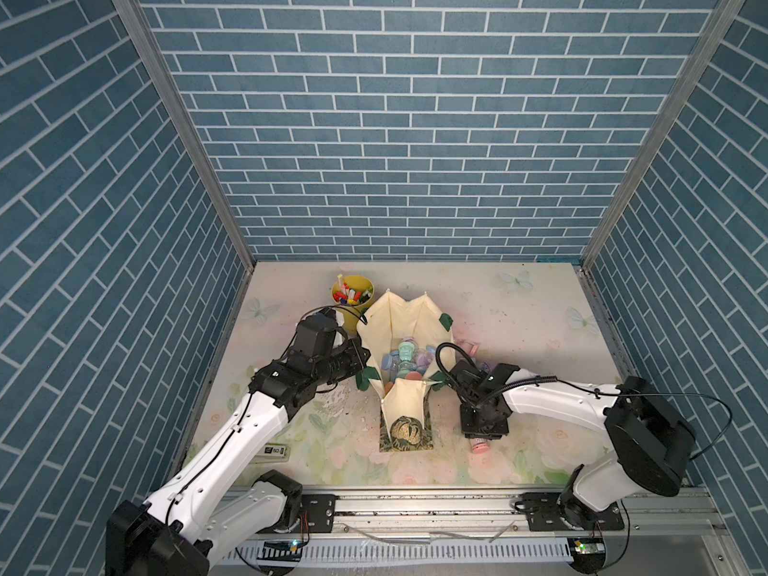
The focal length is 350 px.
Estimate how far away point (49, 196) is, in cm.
56.0
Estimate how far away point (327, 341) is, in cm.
60.2
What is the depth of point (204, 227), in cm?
99.8
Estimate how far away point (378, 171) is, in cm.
100.6
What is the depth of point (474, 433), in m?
0.761
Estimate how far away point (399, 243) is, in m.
1.211
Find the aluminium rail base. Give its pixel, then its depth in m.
(610, 532), 0.732 m
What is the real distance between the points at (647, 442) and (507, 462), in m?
0.438
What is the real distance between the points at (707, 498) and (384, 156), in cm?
112.2
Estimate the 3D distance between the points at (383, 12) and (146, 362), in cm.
89.3
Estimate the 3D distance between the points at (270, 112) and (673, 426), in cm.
102.0
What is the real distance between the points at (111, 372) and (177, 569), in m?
0.455
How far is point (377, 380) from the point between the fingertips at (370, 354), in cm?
6.8
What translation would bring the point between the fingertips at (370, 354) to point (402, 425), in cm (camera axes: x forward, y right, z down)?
3.9, 7.1, 17.0
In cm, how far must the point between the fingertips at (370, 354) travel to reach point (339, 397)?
21.5
